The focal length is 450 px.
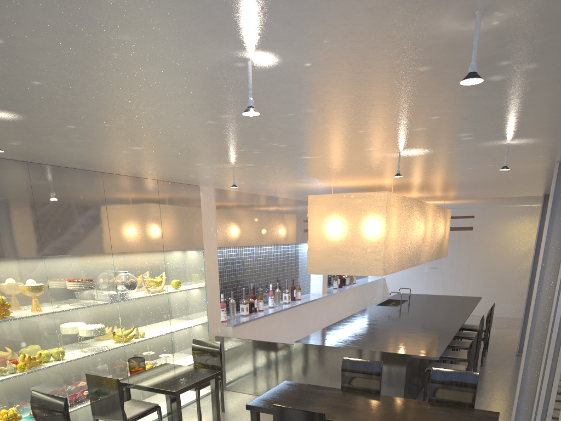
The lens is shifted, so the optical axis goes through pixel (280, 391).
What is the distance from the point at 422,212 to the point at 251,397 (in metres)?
1.70

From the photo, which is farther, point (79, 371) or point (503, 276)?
point (503, 276)

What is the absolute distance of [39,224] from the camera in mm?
1729

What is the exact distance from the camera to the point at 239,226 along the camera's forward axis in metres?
2.94

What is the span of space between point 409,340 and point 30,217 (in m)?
1.98

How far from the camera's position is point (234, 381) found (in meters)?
2.91

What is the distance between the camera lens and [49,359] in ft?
6.05

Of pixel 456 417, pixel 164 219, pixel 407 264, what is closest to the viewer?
pixel 456 417

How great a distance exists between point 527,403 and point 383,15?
197cm

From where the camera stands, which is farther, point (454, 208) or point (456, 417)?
point (454, 208)

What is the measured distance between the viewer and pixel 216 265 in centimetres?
279

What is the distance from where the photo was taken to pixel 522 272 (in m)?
5.20

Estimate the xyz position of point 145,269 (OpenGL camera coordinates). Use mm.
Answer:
(-673, 610, -2247)

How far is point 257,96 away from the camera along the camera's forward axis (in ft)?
2.96

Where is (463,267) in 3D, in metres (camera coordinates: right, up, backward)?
(2.22, 1.50, -5.46)

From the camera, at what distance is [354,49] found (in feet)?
2.21

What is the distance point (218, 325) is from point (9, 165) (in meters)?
1.46

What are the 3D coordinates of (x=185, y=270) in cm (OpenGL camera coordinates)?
(-53, 68, -252)

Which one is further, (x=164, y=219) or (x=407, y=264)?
(x=407, y=264)

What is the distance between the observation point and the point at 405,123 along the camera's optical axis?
1.13m

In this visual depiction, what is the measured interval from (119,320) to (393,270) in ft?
4.99

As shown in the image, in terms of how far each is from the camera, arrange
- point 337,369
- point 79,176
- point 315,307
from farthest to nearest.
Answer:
1. point 315,307
2. point 337,369
3. point 79,176

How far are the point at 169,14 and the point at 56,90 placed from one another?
0.42m
